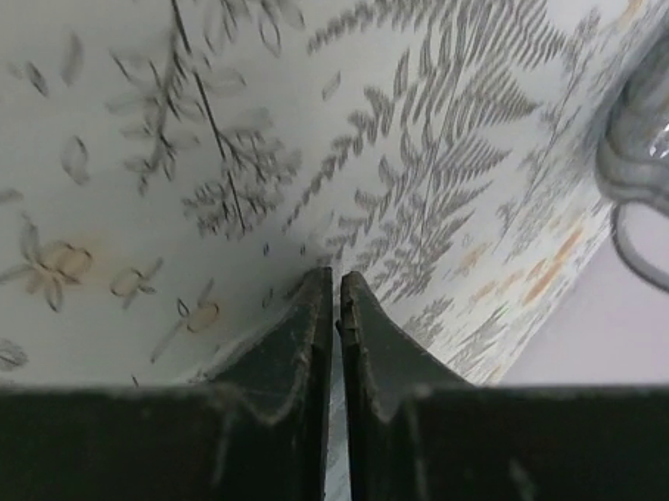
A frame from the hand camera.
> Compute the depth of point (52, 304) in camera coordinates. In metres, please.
Approximately 0.092 metres.
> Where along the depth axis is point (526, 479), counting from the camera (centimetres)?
Approximately 3.1 centimetres.
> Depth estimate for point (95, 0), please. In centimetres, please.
Approximately 6.3 centimetres.
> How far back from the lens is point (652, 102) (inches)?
Approximately 8.2 inches.
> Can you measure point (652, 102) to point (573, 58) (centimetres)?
Approximately 5.8 centimetres.
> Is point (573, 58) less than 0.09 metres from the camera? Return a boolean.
False
